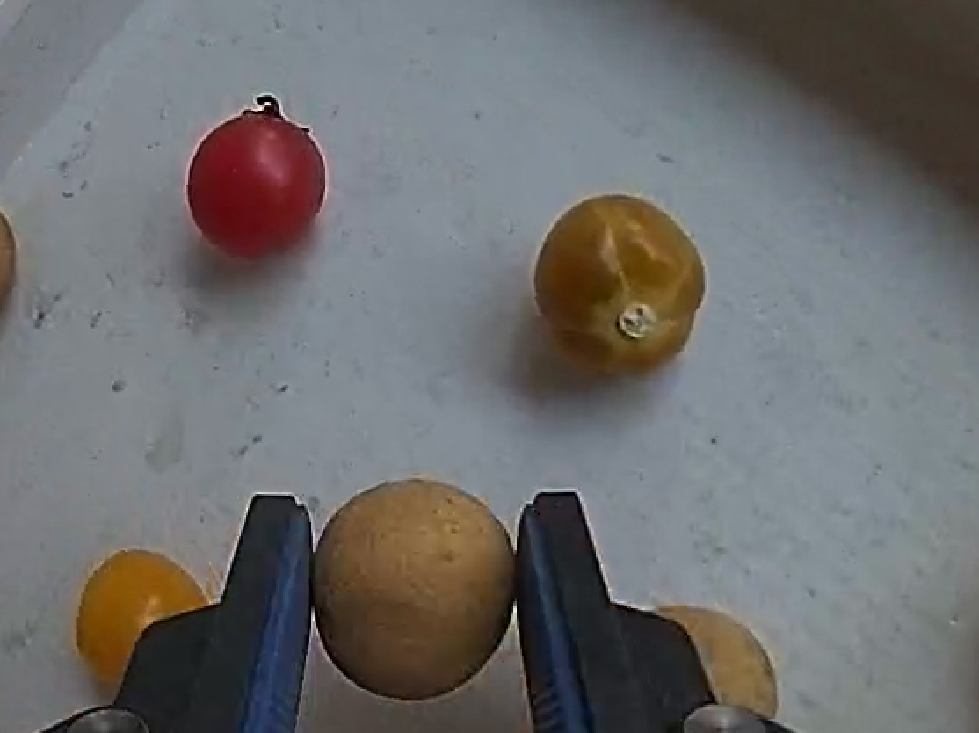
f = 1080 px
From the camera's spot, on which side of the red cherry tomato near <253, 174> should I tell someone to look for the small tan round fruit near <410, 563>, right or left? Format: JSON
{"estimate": "right"}
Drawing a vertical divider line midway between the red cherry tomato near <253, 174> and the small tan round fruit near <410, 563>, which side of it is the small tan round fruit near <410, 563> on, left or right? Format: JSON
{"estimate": "right"}
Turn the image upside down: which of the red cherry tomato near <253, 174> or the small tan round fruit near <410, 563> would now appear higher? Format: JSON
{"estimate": "the small tan round fruit"}
